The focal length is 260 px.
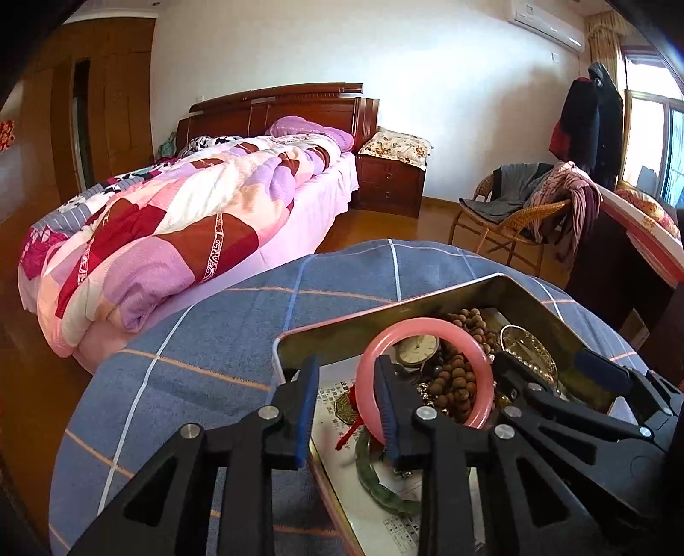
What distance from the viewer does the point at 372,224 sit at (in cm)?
186.4

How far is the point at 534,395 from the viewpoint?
3.26 inches

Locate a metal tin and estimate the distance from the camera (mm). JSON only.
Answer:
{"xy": [384, 308], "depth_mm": 163}

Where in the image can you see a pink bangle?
(423,327)

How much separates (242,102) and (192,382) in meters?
2.628

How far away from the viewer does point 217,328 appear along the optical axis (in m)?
0.186

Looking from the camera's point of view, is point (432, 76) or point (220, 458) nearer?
point (220, 458)

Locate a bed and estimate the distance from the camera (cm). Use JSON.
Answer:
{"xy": [170, 213], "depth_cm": 56.4}

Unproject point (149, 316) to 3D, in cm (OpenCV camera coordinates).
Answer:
(-35.1, 3.8, 37.6)

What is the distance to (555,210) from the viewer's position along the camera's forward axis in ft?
2.351

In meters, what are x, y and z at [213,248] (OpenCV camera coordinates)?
(-0.255, -0.091, 0.461)

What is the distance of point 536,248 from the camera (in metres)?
1.101

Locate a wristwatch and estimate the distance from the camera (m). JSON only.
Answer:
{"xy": [417, 349], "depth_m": 0.171}

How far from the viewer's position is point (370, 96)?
176.1 cm

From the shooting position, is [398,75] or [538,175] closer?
[538,175]

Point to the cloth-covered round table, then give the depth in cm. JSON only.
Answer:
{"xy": [192, 377], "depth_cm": 15.0}

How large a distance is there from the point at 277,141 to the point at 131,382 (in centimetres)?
176.8

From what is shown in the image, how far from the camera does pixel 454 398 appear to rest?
12.9 cm

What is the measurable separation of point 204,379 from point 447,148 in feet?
7.932

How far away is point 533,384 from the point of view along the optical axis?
91mm

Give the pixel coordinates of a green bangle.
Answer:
(376, 483)

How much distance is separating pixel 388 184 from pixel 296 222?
1.254 metres

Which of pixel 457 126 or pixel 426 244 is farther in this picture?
pixel 457 126
